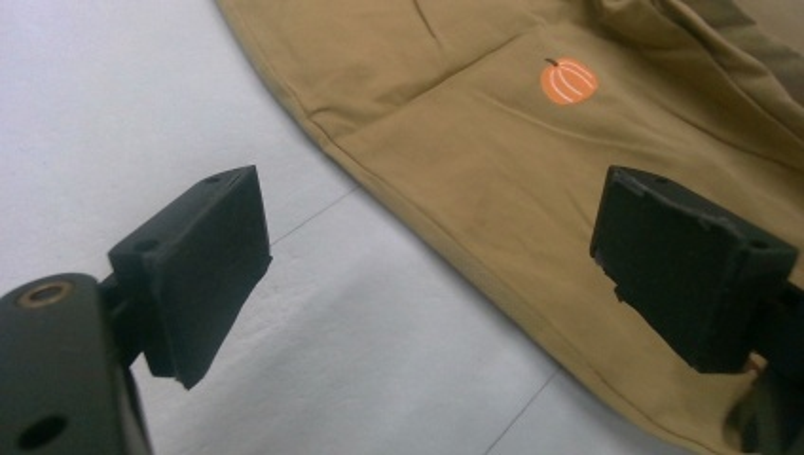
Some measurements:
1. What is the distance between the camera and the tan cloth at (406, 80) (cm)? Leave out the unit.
17.0
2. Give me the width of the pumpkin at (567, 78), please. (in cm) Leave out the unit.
2.4
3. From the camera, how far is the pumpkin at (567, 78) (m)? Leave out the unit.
0.175
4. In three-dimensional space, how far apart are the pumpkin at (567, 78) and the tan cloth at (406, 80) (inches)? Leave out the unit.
2.7
